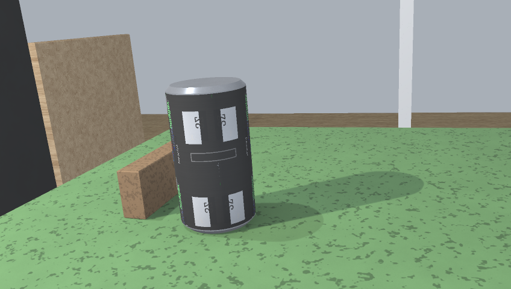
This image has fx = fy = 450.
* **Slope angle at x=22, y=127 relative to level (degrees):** 90
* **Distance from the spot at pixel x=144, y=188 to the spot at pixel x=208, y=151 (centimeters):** 9.2
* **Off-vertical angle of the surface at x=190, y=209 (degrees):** 0
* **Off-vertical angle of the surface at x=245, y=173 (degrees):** 0
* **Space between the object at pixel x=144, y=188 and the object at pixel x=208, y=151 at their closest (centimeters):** 3.3
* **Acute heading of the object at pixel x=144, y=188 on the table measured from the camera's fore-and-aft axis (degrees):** 19
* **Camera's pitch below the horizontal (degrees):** 16
